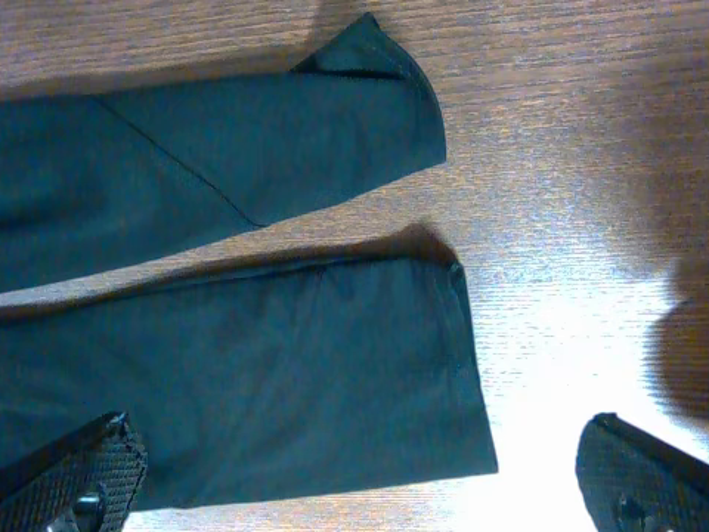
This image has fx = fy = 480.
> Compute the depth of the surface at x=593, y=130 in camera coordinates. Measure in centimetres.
20.6 centimetres
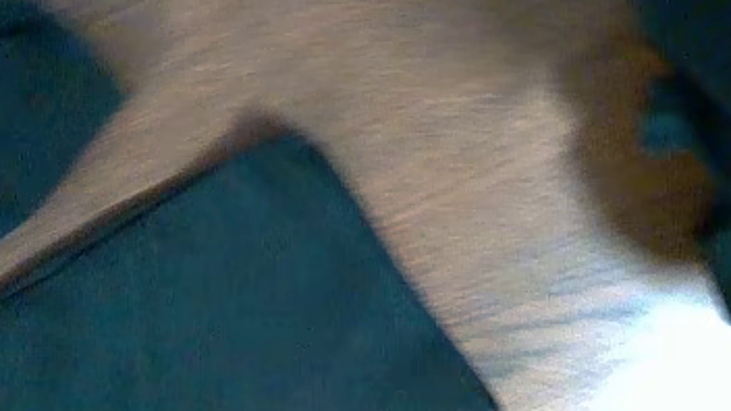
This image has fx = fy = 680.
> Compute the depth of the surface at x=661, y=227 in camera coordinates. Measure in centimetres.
23.1 centimetres
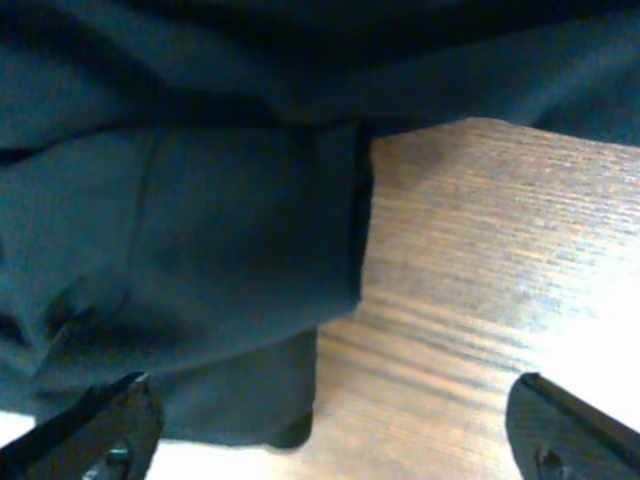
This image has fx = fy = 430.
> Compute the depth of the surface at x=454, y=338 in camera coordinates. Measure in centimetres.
15.6 centimetres
